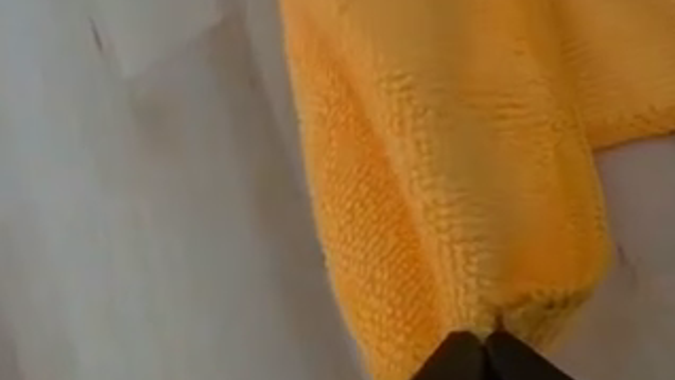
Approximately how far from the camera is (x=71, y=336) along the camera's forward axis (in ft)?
0.720

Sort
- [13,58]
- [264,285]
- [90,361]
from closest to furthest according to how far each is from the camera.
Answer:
[264,285]
[90,361]
[13,58]

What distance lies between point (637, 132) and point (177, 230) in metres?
0.128

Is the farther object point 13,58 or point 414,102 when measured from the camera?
point 13,58

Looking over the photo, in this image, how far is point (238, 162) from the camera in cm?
19.6

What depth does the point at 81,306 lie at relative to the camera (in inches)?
8.60

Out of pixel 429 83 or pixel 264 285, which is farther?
pixel 264 285

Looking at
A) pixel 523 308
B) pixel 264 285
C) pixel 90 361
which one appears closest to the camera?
pixel 523 308

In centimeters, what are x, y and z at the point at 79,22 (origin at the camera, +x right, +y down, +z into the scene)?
(-7.9, -5.2, 23.2)

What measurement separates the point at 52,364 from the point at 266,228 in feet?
0.289

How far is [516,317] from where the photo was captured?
0.403 feet

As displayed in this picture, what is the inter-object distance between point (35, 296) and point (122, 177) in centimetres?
5.0

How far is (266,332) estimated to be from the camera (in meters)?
0.186

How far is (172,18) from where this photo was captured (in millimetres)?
214

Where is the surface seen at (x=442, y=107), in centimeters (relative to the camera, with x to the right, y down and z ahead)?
(2.2, -1.7, 14.0)

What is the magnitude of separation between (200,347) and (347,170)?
0.257ft

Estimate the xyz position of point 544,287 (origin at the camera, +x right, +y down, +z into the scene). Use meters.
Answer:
(0.039, 0.018, 0.126)

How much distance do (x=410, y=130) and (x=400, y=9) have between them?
29mm

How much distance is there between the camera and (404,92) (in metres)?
0.141

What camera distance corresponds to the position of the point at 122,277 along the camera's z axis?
21.2cm

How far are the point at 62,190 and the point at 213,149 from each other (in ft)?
0.191

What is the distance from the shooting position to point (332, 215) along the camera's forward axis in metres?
0.149

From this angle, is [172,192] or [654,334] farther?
[172,192]
